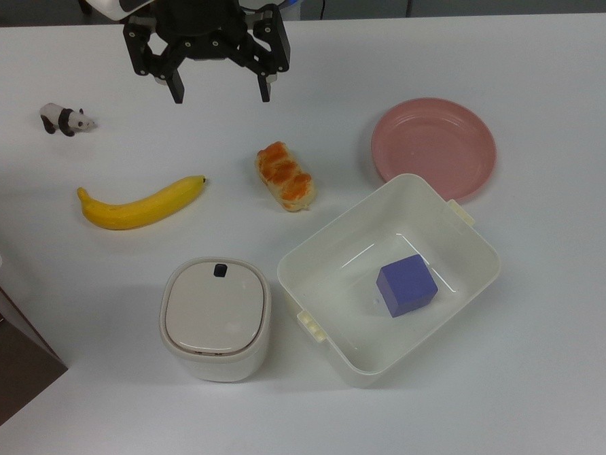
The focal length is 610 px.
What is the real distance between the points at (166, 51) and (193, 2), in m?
0.110
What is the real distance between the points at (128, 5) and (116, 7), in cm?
0.9
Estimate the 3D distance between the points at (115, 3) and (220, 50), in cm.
13.1
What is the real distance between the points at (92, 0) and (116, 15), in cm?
1.9
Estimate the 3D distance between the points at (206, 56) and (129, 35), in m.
0.072
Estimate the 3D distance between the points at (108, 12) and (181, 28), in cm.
8.0
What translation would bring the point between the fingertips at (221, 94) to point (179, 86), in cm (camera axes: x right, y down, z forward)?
-4.4, -0.7, -0.4
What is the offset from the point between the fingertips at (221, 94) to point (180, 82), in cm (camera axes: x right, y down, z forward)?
-4.3, -1.1, -0.4
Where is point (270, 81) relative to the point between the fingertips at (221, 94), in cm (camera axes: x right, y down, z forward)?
5.3, -0.5, -3.1
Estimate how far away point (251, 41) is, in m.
0.582
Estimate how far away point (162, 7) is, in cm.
49.5
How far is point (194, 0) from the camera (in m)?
0.485
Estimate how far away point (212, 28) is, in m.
0.515
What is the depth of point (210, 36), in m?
0.550
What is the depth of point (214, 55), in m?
0.572
